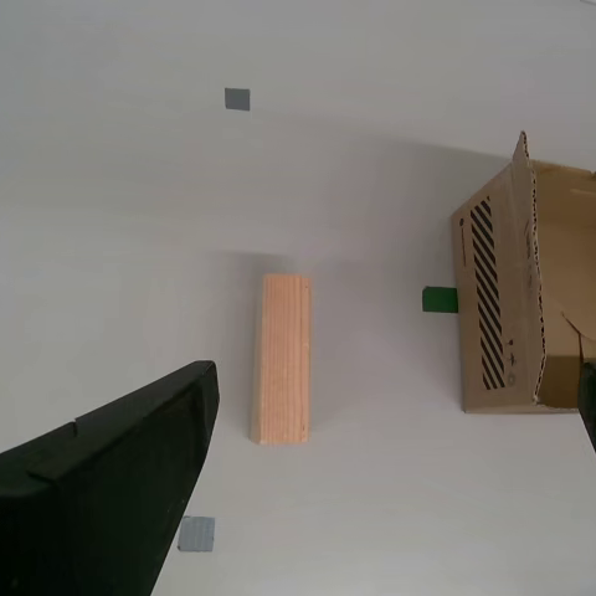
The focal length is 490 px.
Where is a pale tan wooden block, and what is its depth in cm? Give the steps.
Pixel: (282, 402)
Edge pixels: (279, 444), (286, 275)
Size in the image = √((286 − 279)² + (444 − 275)²) = 169 px
Physical size ≈ 12.1 cm
Distance = focal length × physical size / size in the image = 490 × 12.1 / 169 = 35.1 cm
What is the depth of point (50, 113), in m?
0.399
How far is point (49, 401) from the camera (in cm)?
35.2
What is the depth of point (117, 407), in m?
0.079
